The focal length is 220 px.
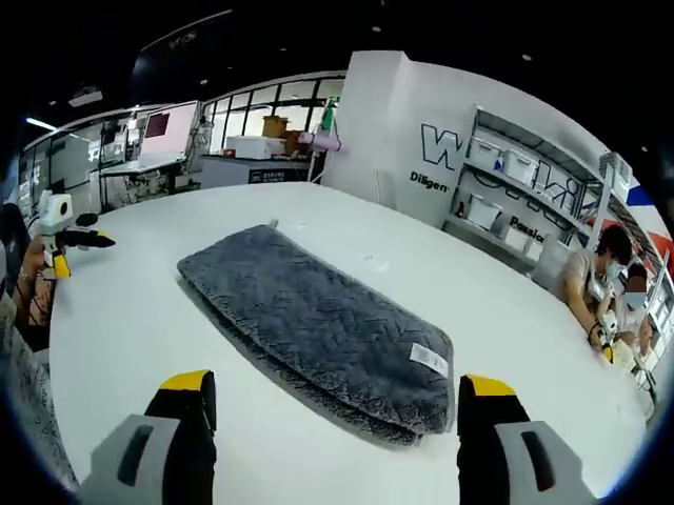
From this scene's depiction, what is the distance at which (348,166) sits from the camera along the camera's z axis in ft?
8.508

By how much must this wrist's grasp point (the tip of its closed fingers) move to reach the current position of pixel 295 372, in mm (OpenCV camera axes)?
(-49, 37, 56)

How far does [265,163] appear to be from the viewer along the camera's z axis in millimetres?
2114

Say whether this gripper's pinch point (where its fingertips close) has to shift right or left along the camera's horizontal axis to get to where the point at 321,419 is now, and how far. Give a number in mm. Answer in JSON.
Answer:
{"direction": "left", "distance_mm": 25}

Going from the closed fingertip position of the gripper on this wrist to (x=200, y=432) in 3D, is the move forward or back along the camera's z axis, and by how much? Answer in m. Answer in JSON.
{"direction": "back", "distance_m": 0.064}

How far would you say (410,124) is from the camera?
2.152 meters

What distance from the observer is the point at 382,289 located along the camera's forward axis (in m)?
0.378

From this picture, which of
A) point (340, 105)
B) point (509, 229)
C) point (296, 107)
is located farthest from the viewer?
point (296, 107)

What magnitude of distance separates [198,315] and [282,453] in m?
0.188

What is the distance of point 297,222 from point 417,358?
18.51 inches

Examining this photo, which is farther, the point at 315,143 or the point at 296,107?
the point at 296,107

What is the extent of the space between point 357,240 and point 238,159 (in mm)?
2162

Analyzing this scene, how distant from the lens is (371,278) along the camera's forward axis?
16.00 inches

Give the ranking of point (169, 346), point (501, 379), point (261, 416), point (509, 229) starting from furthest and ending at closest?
point (509, 229) > point (501, 379) > point (169, 346) > point (261, 416)

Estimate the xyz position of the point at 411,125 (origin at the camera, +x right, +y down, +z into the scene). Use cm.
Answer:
(88.5, -173.1, 215.1)

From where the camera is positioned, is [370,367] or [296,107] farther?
[296,107]

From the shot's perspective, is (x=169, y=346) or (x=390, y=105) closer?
(x=169, y=346)

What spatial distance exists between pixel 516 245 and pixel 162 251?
2.367 meters

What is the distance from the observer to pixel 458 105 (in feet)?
5.779

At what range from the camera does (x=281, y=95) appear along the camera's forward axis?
341.7 cm

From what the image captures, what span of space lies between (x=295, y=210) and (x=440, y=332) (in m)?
0.552

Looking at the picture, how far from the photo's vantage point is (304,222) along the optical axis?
592 millimetres

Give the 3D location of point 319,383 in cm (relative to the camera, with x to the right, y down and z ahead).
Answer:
(-1.5, 9.6, 17.1)

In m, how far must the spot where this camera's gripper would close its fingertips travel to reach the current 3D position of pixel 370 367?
0.078

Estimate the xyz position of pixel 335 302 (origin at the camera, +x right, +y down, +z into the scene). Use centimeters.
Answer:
(-0.2, 3.9, 26.7)

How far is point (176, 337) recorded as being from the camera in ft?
0.639

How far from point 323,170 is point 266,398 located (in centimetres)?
294.3
